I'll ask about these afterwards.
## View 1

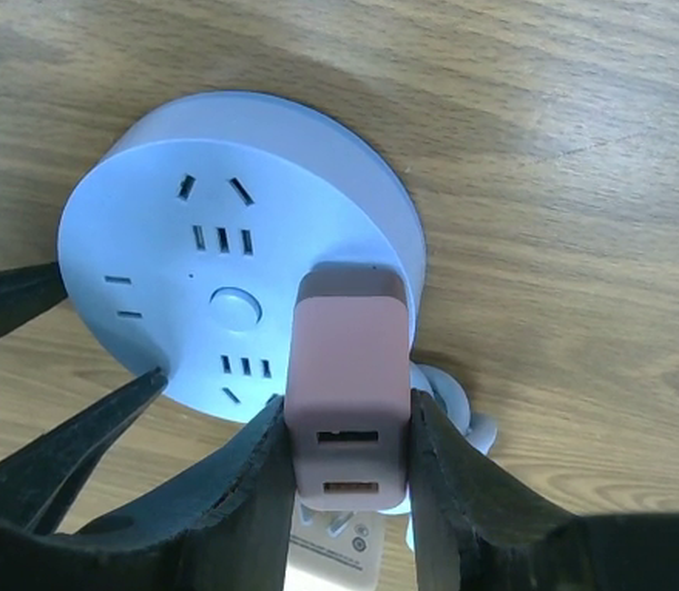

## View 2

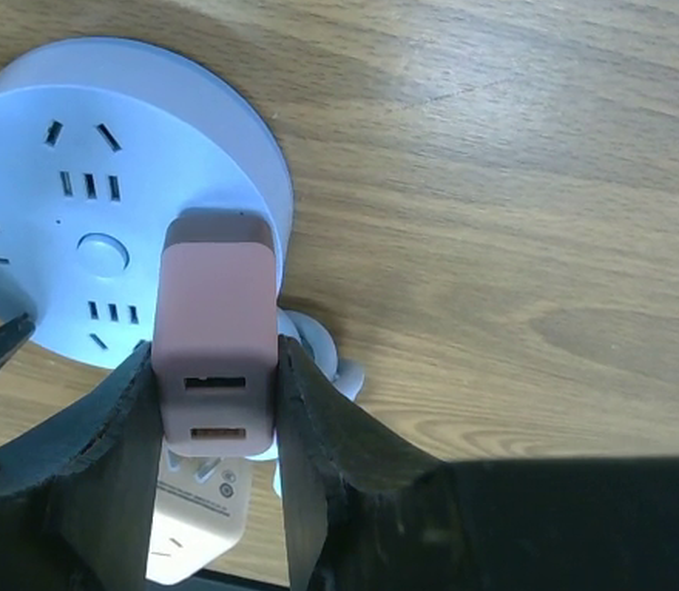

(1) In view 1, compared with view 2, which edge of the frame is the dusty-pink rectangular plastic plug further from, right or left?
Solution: Left.
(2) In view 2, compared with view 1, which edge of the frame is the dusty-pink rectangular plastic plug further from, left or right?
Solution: Right.
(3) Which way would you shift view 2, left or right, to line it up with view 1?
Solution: Right.
